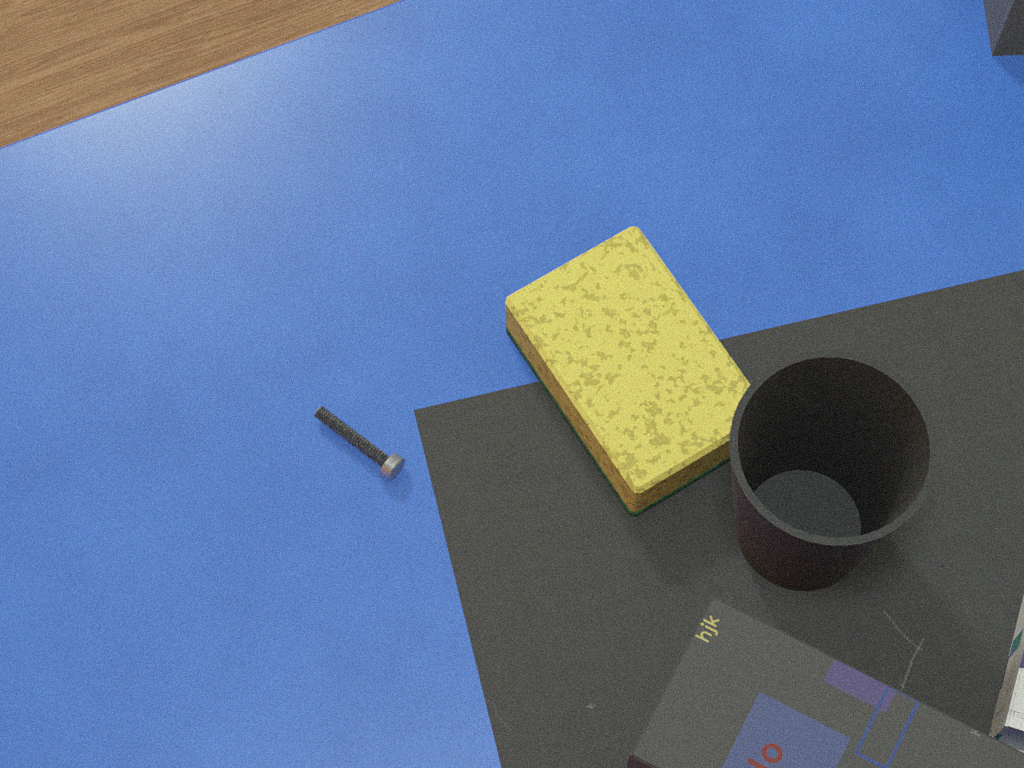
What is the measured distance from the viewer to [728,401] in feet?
2.84

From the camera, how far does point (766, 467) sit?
0.87 metres

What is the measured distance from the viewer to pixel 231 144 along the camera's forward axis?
94.7cm

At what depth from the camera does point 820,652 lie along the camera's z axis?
2.192 feet

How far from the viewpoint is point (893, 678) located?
857 millimetres

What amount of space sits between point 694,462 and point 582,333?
70 millimetres

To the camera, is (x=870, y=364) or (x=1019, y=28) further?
(x=1019, y=28)

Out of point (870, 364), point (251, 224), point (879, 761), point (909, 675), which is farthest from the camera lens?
point (251, 224)

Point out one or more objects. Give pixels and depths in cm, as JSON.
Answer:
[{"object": "bolt", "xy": [362, 444], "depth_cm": 88.7}]

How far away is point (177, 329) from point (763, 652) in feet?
1.14

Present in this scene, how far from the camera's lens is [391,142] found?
3.108 ft

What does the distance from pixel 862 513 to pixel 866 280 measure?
109mm

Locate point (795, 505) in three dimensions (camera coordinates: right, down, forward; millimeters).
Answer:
(115, 49, 880)

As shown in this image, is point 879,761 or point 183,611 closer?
point 879,761

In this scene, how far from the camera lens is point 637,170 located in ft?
3.09

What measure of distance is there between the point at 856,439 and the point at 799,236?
11.9cm

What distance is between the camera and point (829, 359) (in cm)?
80.4

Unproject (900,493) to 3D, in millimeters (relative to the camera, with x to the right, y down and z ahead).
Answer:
(148, 42, 821)
